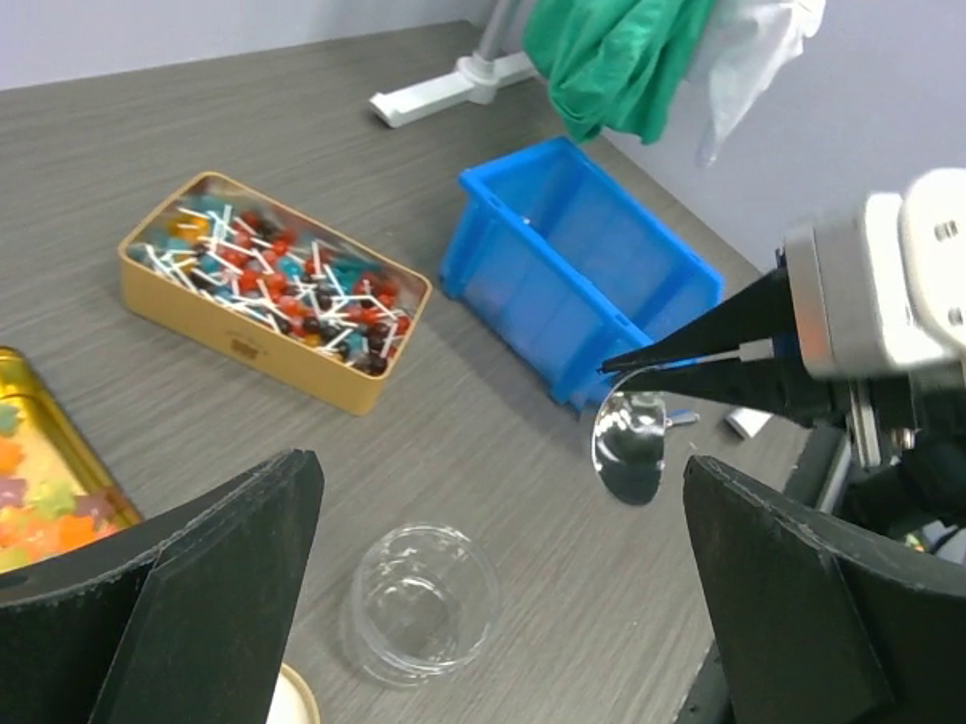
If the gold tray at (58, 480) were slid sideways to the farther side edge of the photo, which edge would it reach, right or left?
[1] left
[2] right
2
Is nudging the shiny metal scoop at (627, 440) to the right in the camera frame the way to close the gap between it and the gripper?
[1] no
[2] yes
1
